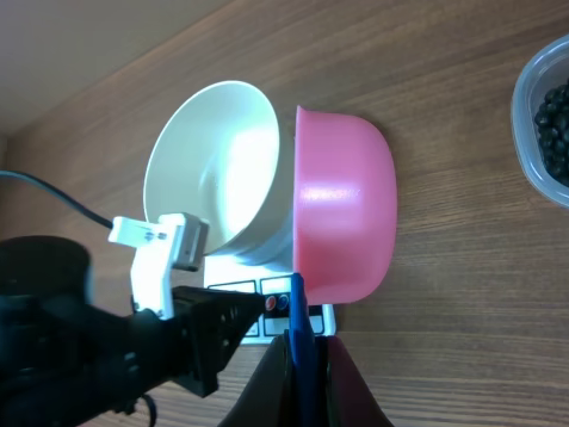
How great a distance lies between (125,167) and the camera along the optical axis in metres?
0.62

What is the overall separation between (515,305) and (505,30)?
0.24 m

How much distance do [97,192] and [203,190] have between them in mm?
318

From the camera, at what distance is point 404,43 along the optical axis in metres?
0.38

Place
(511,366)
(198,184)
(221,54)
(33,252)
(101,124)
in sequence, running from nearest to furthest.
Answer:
(33,252)
(511,366)
(198,184)
(221,54)
(101,124)

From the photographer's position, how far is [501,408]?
26.6 centimetres

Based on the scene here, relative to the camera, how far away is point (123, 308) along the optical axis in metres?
0.54

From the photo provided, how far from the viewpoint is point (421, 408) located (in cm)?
29.7

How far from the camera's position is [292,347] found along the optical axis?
80mm

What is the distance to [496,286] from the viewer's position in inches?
11.23

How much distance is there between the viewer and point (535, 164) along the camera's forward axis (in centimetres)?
22.6

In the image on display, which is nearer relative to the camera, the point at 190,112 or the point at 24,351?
the point at 24,351

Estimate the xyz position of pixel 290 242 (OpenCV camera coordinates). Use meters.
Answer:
(0.006, 0.028, 0.375)

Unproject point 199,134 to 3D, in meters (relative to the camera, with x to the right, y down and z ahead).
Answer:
(-0.088, -0.083, 0.412)

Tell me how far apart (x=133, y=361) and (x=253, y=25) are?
44.5 cm

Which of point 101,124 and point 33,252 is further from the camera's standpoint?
point 101,124

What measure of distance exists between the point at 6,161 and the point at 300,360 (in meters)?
1.07

